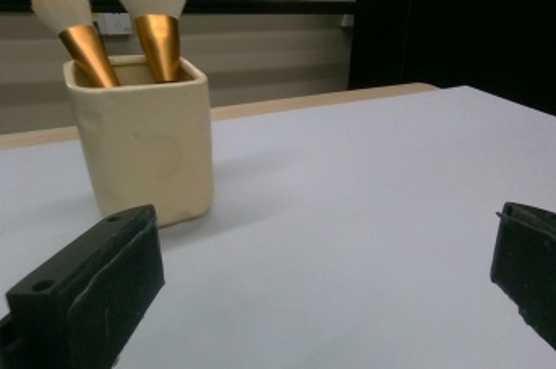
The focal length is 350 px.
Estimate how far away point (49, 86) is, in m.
1.25
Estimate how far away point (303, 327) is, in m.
0.20
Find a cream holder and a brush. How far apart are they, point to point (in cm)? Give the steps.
Cream holder: at (145, 117), depth ≈ 21.4 cm
Brush: at (64, 15), depth ≈ 22.6 cm
Difference in the image plane ≈ 9.0 cm
Depth difference = 22.6 − 21.4 = 1.2 cm
Straight-line distance = √(difference in the image plane² + depth difference²) = √(9.0² + 1.2²) = 9.1 cm
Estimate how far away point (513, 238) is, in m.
0.09
